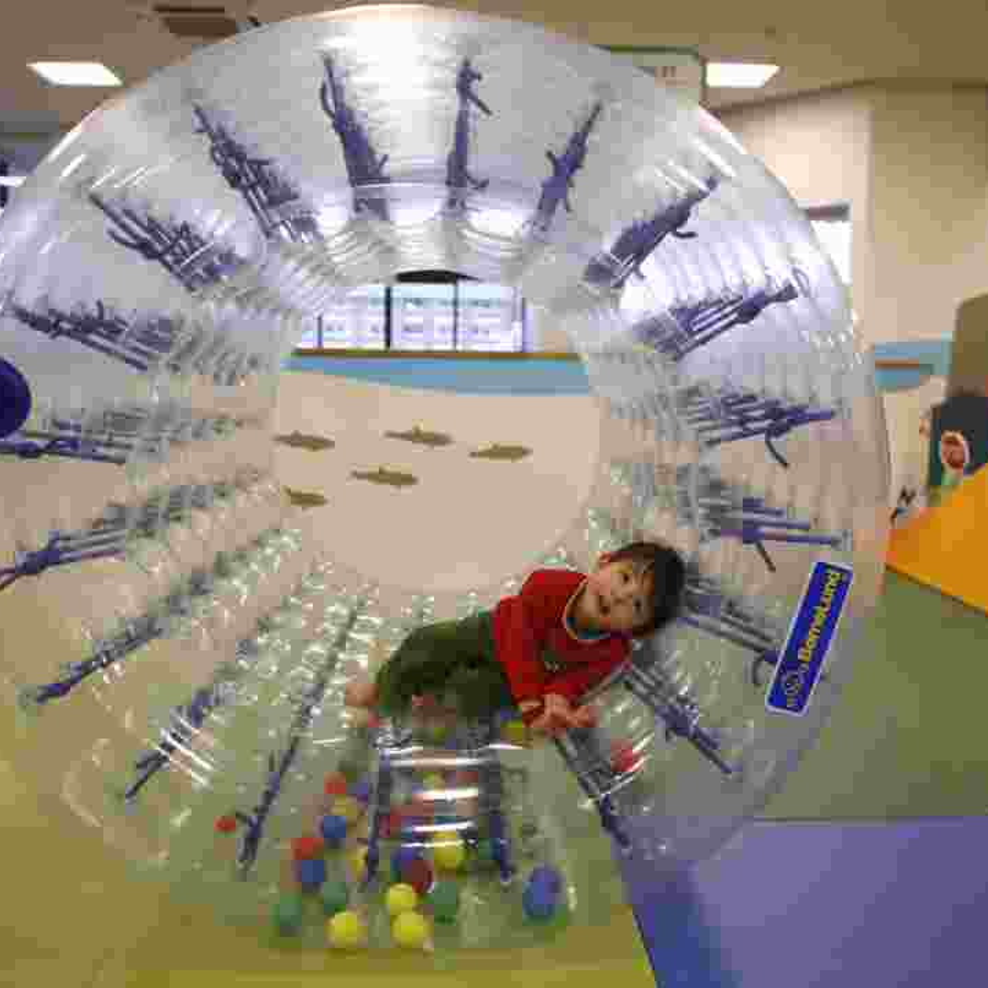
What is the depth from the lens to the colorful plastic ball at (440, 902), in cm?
165.7
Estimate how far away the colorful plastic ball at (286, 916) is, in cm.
165.8
